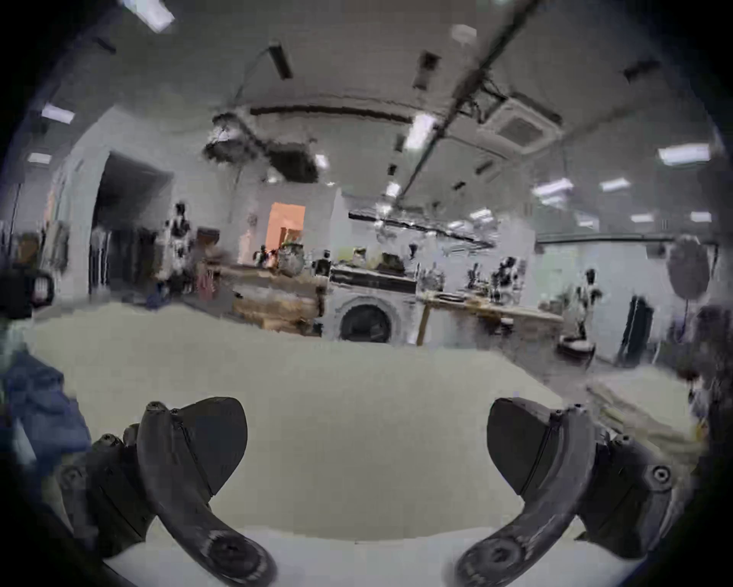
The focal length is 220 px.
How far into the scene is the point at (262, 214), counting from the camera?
6.01 m
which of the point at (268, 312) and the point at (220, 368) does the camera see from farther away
the point at (268, 312)
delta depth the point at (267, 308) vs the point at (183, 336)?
1.12 m
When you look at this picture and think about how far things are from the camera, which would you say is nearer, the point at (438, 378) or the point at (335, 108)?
the point at (438, 378)
